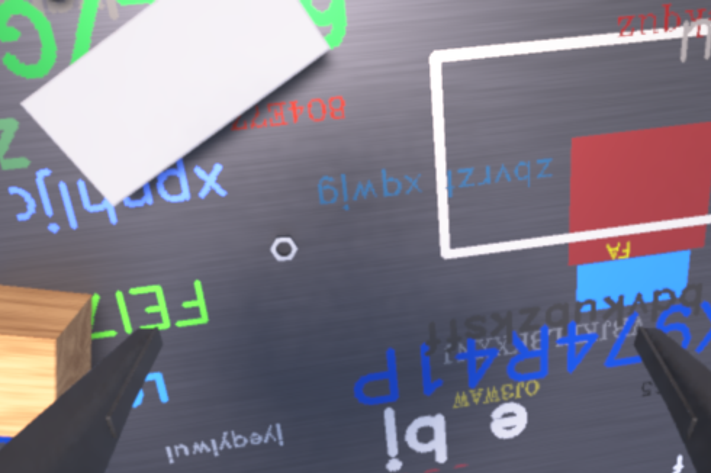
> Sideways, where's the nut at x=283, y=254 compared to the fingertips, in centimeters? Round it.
5 cm left or so.
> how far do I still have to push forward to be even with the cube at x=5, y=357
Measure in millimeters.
Looks like 52 mm.
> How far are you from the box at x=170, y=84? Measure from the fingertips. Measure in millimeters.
It's 128 mm.
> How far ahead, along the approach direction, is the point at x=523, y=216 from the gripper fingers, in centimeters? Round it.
13 cm forward.
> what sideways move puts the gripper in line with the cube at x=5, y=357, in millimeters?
For the cube at x=5, y=357: 135 mm left.
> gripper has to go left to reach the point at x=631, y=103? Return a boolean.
false
